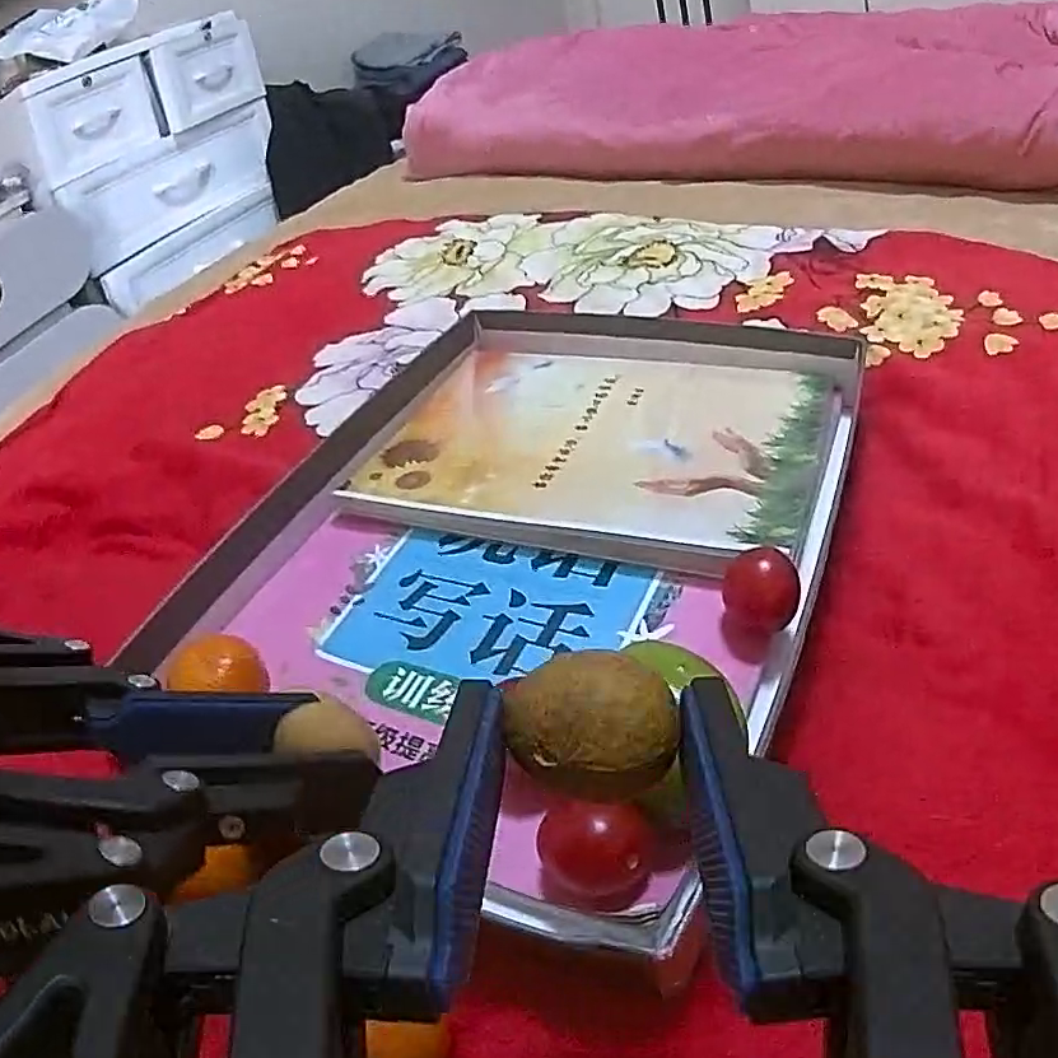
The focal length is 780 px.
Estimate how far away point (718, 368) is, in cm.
39.0
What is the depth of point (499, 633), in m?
0.278
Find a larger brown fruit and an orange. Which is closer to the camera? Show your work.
Larger brown fruit: at (593, 726), depth ≈ 11.0 cm
Orange: at (219, 663), depth ≈ 24.2 cm
Comparison: 11.0 < 24.2
Answer: larger brown fruit
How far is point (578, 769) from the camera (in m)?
0.111
